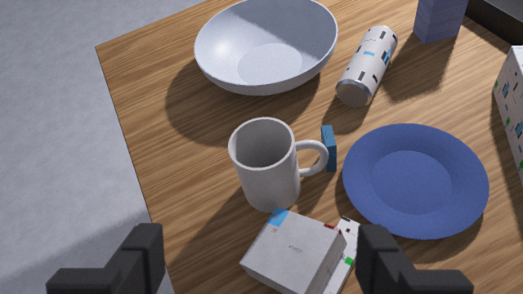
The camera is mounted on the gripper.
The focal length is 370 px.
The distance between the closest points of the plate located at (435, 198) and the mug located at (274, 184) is 26mm.
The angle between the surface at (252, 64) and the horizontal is 0 deg.
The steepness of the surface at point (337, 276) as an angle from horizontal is 0 deg.
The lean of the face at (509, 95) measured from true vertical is 0 deg.
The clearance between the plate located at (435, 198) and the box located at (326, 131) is 8mm.
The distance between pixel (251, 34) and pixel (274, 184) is 356mm.
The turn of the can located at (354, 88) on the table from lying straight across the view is 62 deg.
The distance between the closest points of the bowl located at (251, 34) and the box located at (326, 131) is 92mm.
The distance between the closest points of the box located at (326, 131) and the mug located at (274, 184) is 5mm.
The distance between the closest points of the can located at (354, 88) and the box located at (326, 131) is 81mm.
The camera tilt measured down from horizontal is 51 deg.
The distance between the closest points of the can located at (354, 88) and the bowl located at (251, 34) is 27mm.
